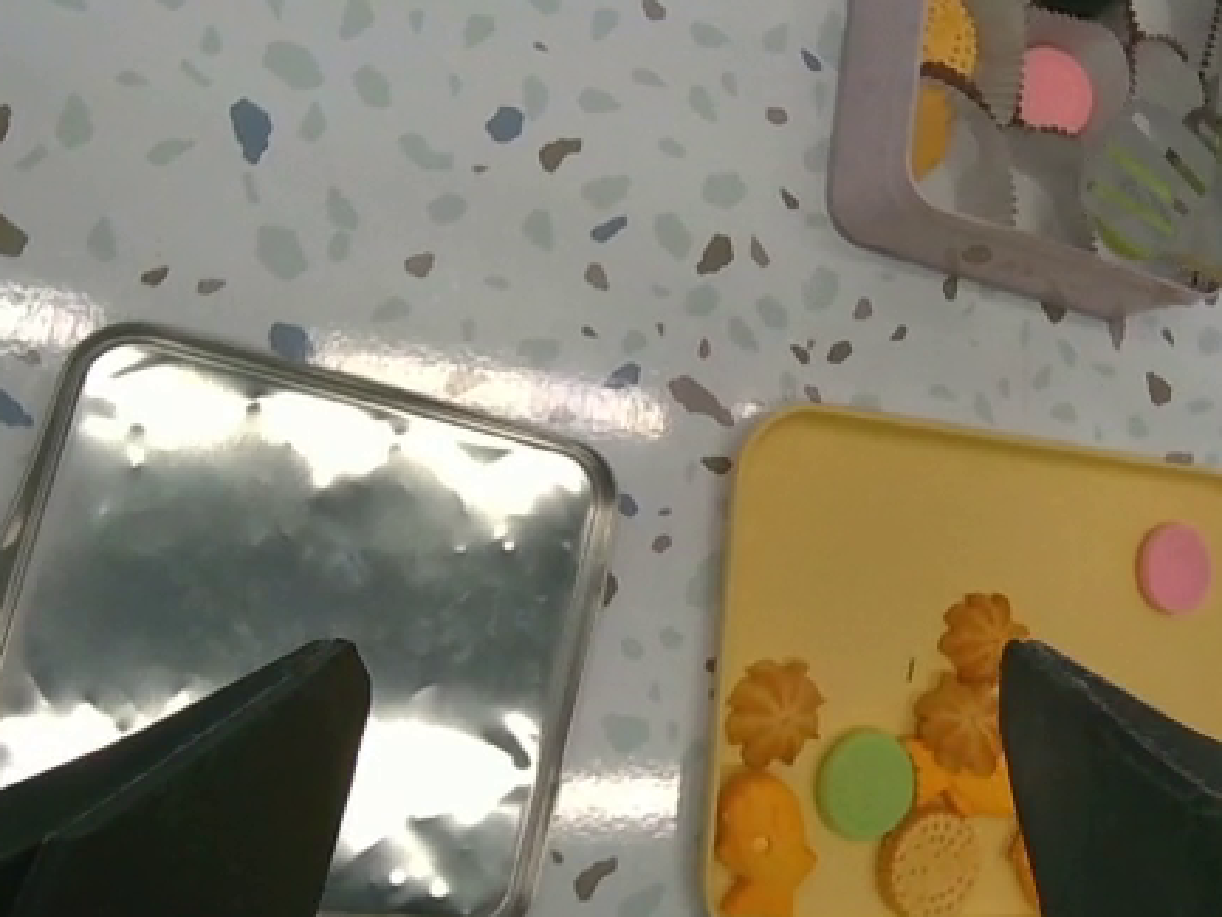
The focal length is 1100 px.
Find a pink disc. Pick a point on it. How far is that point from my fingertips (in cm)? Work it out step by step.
Where the fingertips would meet: at (676, 664), depth ≈ 14.8 cm
Pink disc: at (1175, 557), depth ≈ 54.0 cm
Ahead = object depth − fingertip depth = 54.0 − 14.8 = 39.2 cm
Right of the fingertips ≈ 22.4 cm
Down from the fingertips ≈ 1.2 cm
Straight-line distance = √(ahead² + right² + down²) = √(39.2² + 22.4² + 1.2²) = 45.2 cm
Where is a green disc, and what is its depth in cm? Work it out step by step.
Position in the image: (867, 771)
Edges: (866, 729), (866, 839)
Size in the image = 839 − 729 = 110 px
True size ≈ 4.5 cm
Distance = focal length × true size ÷ size in the image = 1100 × 4.5 ÷ 110 = 45.0 cm
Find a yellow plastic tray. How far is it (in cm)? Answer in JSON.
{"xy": [873, 517], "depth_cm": 47.0}
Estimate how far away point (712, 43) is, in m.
0.45
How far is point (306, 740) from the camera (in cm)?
12.6
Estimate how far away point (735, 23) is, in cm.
45.4
